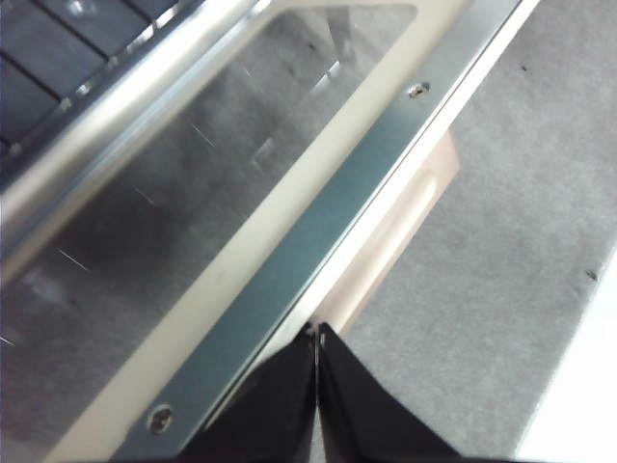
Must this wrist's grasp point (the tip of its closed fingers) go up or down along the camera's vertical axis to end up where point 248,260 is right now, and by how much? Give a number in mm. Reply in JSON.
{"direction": "up", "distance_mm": 21}

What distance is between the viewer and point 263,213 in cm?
13.1

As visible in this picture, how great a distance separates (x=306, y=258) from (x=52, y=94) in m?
0.171

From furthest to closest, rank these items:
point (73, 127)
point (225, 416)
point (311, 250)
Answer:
point (73, 127) > point (311, 250) > point (225, 416)

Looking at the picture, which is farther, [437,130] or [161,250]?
[161,250]

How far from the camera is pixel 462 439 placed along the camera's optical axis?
267mm

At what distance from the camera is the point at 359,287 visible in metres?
0.154

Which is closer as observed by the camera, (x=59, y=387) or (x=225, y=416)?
(x=225, y=416)

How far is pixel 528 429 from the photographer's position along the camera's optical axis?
10.93 inches

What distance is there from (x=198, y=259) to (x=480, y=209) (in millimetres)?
191

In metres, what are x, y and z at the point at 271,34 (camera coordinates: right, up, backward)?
(-0.030, 0.134, -0.298)

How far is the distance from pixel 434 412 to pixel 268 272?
0.200m

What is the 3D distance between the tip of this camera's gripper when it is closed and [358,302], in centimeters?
3.4

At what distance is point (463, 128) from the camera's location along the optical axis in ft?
1.031

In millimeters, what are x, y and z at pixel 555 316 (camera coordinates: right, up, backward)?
(162, -58, -298)

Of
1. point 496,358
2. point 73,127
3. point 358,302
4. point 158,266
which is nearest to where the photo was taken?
point 358,302

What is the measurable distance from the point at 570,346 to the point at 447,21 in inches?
9.78

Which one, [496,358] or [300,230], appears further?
[496,358]

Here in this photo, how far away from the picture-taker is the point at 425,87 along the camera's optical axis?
128mm

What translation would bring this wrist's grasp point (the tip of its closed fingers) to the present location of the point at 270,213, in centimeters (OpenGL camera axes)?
(-1.4, 3.5, -0.6)

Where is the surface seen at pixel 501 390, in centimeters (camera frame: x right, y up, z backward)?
(11.8, -10.1, -27.9)

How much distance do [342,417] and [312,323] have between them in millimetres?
41

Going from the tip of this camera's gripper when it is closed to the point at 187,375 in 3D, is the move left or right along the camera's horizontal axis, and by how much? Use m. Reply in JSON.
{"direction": "left", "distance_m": 0.033}

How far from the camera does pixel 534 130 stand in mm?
327

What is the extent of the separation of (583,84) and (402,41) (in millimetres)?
278

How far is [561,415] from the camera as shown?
0.933 ft

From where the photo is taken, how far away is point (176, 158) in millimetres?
267
